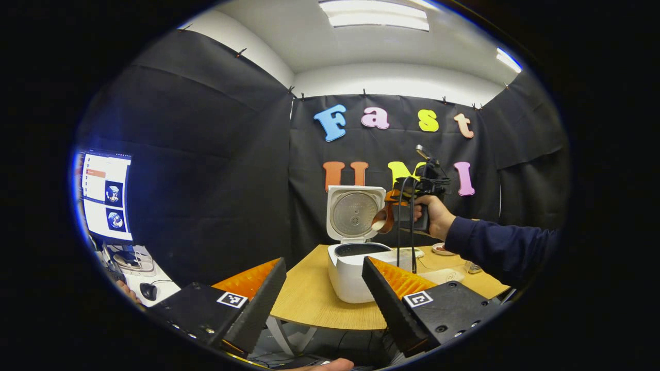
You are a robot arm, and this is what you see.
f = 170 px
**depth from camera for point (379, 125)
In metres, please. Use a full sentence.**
The camera is separated from point (379, 125) by 1.136 metres.

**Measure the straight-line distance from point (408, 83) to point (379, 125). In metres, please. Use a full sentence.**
The distance from point (408, 83) to point (379, 125) is 1.100 metres.

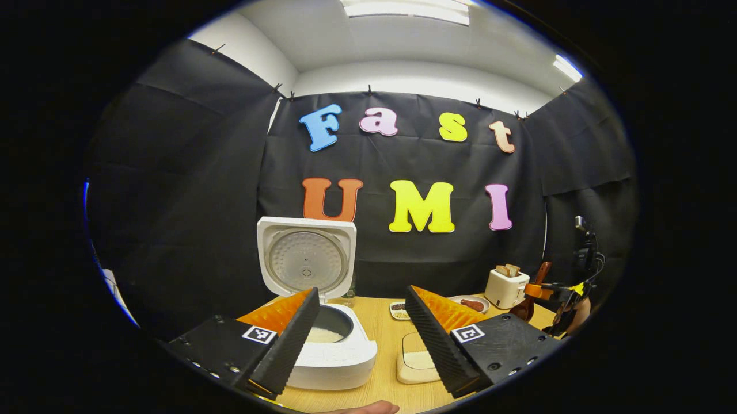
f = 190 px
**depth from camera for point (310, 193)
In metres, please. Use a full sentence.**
The camera is separated from point (310, 193) by 0.925 metres.

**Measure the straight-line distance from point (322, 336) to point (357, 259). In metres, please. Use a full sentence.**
The distance from point (322, 336) to point (357, 259) is 0.539 metres.

